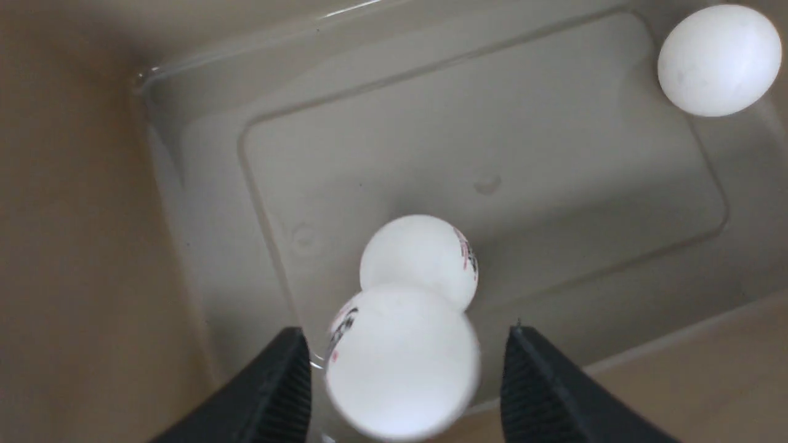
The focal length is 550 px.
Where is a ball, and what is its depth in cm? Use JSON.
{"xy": [417, 251], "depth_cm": 17.3}
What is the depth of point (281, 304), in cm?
20.6
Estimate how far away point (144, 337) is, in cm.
17.0
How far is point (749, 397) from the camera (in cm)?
16.6
